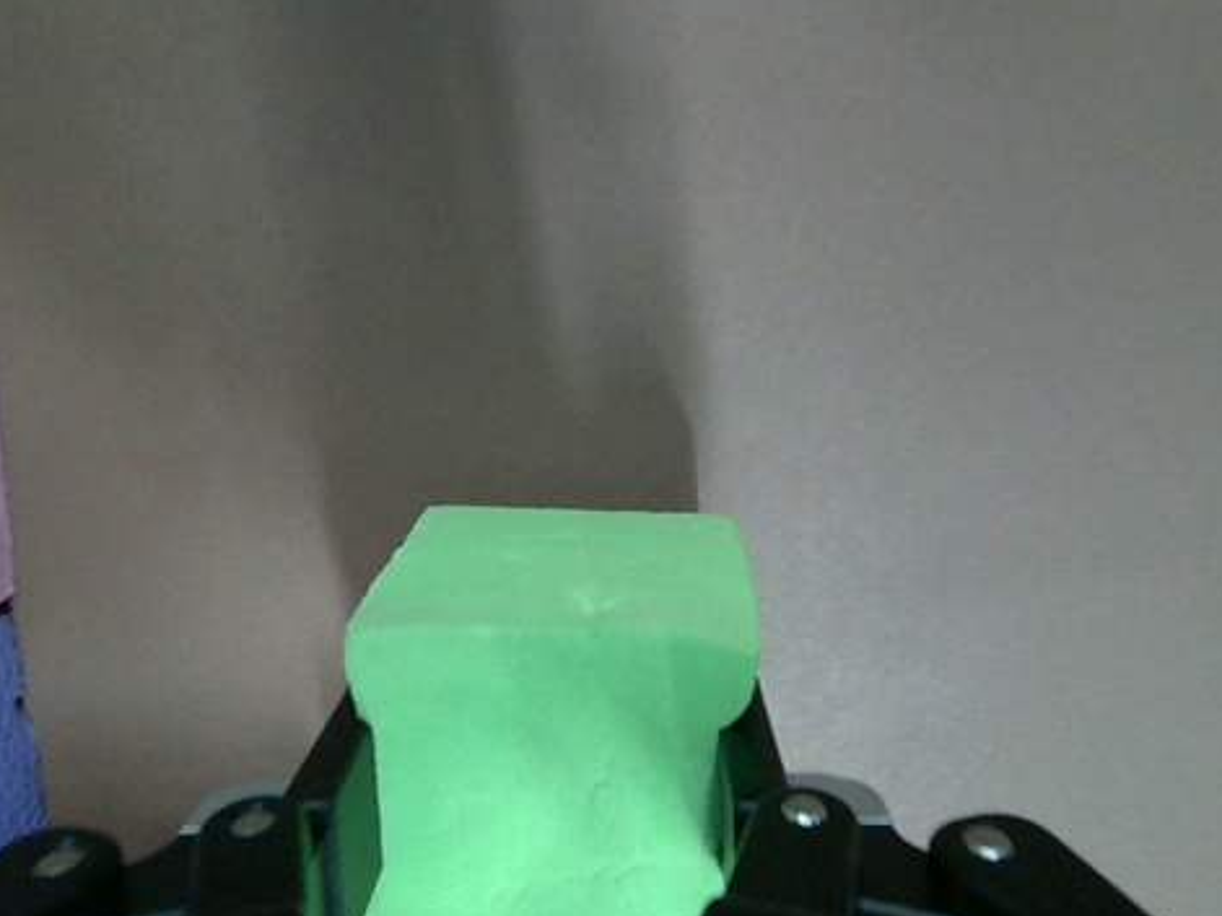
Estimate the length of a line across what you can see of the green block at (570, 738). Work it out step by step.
Real size: about 4.7 cm
Edges: (374, 738), (717, 738)
Size in the image = 717 - 374 = 343 px
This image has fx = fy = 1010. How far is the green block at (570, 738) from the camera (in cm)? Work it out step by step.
Depth = focal length * real size / size in the image = 1010 * 4.7 / 343 = 13.8 cm
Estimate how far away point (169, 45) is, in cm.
20.2
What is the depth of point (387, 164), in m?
0.206
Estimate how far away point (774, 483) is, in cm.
21.4
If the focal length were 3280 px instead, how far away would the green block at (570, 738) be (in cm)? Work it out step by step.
Depth = focal length * real size / size in the image = 3280 * 4.7 / 343 = 44.9 cm
